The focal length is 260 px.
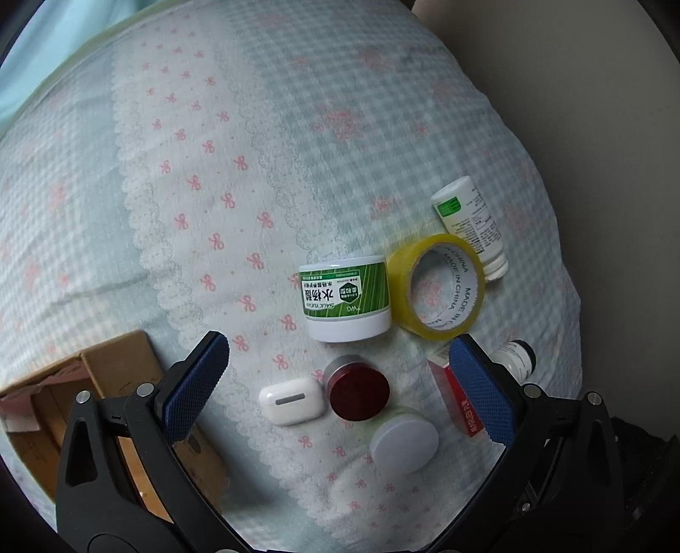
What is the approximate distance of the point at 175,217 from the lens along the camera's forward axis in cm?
20.6

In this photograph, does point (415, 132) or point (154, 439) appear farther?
point (415, 132)

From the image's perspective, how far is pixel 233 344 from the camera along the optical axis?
0.21 metres

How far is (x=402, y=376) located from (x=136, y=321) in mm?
272

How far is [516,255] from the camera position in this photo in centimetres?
29.2

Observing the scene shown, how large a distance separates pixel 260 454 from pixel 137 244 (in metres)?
0.24

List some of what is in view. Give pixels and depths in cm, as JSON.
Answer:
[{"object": "tape roll", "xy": [438, 287], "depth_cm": 26.2}, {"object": "bed", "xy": [298, 106], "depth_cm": 24.2}]

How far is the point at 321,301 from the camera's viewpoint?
0.19 m

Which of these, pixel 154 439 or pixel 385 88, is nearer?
pixel 154 439

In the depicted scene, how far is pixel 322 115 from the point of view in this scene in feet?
0.81

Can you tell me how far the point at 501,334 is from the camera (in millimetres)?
275

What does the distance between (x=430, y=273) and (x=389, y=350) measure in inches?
3.52

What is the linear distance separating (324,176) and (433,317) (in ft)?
0.60

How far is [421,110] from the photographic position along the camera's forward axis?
0.28m

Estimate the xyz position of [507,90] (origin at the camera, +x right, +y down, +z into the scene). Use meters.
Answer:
(0.349, -0.353, 0.373)

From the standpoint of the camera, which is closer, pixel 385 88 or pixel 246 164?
pixel 246 164

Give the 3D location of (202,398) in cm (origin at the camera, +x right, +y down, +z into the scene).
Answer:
(-5.4, 5.5, 8.2)

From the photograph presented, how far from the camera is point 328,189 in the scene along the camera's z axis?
24.2cm
